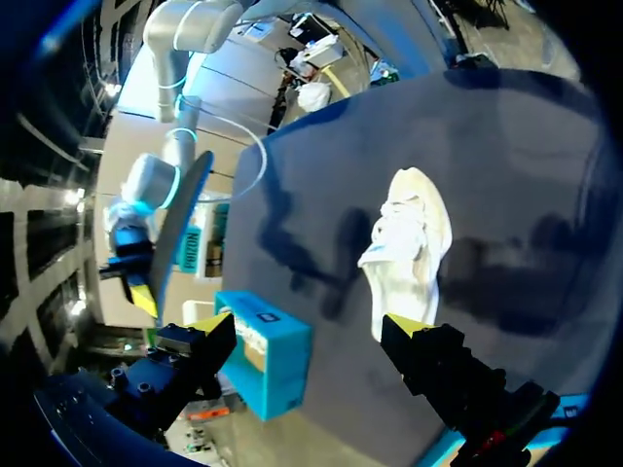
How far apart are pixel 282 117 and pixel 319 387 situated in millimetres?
2583

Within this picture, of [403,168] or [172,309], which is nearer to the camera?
[403,168]

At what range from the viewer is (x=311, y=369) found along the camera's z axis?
0.483 metres

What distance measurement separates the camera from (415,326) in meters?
0.079

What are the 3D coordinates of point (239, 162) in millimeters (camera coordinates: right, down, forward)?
(-358, -388, 967)

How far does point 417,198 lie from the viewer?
0.274 m

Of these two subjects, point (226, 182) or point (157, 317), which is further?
point (226, 182)

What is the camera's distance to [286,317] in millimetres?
545

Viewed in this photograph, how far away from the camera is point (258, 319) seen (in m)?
0.497

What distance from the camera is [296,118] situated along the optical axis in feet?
6.483

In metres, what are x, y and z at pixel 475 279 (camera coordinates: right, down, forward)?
(0.267, 0.067, 0.248)

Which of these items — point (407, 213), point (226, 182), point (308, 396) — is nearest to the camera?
point (407, 213)

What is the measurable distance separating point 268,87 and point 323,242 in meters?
2.581

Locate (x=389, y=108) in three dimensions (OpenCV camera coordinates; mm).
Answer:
(188, -305, 386)

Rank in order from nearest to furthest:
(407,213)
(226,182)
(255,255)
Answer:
(407,213), (255,255), (226,182)

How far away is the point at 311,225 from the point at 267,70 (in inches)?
105.85

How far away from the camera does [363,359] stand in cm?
37.8

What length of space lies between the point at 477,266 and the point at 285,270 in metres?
0.491

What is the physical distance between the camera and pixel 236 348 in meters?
0.721

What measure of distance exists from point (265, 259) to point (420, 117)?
61.5 cm

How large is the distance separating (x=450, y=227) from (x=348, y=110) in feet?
1.323

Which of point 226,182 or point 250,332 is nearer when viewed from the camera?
point 250,332

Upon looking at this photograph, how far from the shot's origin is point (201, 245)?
61.90 inches
